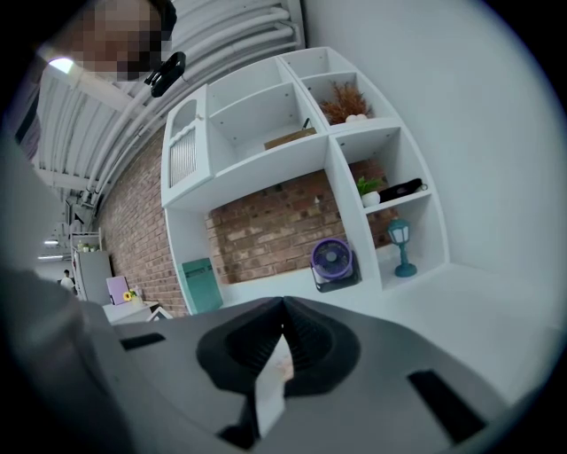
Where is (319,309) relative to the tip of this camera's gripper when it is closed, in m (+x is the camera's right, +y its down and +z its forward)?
(0.030, -0.001, -0.029)

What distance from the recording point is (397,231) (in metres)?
0.336

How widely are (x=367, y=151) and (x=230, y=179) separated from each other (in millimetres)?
554

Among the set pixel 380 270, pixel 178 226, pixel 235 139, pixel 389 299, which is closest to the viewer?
pixel 389 299

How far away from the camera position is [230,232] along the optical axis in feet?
2.431

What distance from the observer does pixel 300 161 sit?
479 millimetres

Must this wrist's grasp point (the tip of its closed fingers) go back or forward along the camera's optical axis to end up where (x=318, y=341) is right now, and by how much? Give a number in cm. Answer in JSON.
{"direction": "back", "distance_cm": 4.6}

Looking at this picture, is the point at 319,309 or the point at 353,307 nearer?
the point at 319,309

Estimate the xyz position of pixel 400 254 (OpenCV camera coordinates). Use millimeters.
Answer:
(383, 85, 353)

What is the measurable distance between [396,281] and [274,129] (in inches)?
34.09

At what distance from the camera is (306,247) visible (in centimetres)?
66.9

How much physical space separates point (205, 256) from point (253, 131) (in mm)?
702

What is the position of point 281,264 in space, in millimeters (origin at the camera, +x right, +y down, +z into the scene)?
(-15, 187, 689)

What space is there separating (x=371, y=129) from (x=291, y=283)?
67.8 cm

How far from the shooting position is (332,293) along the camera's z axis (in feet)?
1.471

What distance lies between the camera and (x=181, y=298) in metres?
0.815

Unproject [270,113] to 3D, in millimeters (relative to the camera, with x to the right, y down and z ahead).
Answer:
(-64, -553, 518)

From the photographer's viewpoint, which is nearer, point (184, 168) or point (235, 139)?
point (184, 168)

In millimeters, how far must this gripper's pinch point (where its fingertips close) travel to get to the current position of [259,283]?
575

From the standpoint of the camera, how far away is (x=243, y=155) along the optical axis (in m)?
0.657

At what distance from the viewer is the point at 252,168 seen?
0.436 metres

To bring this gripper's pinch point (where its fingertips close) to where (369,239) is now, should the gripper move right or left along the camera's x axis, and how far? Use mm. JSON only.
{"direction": "right", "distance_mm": 239}

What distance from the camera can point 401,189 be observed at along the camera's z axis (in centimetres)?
33.8

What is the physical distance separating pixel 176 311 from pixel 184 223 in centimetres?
87.7

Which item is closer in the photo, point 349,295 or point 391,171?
point 349,295

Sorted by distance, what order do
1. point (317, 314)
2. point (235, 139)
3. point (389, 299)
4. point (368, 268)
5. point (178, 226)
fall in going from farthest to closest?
point (235, 139)
point (178, 226)
point (368, 268)
point (389, 299)
point (317, 314)

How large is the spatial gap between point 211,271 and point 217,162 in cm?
49.9
